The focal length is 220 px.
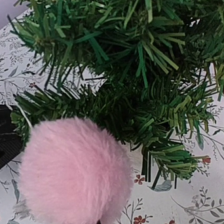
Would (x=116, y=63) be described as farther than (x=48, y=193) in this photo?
Yes

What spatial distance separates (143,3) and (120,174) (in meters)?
0.064

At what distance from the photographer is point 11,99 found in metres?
0.360

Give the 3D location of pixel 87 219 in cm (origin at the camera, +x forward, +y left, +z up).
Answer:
(7.0, 0.7, -3.6)

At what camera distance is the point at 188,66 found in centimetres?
10.4

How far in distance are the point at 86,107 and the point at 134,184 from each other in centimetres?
15.8

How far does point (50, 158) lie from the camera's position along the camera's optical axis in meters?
0.076

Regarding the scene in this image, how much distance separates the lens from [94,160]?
78mm

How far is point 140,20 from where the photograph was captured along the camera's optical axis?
7.7cm

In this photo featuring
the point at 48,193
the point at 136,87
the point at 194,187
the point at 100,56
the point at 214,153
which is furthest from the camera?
the point at 214,153

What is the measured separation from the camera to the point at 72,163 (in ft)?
0.248

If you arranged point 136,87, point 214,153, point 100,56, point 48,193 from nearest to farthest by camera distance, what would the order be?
point 48,193 → point 100,56 → point 136,87 → point 214,153

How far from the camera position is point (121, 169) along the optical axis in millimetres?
88

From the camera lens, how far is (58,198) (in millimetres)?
71

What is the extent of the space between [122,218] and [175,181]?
0.244 feet

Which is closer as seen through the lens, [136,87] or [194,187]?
[136,87]

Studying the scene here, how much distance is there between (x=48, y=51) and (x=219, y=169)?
0.247 m

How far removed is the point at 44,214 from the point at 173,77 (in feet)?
0.278

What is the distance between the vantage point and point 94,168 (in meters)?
0.077

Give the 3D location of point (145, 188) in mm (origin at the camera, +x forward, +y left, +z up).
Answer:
(248, -40, -88)

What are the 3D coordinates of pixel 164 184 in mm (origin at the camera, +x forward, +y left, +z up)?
(248, -62, -84)

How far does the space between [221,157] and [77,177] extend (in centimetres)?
24.2
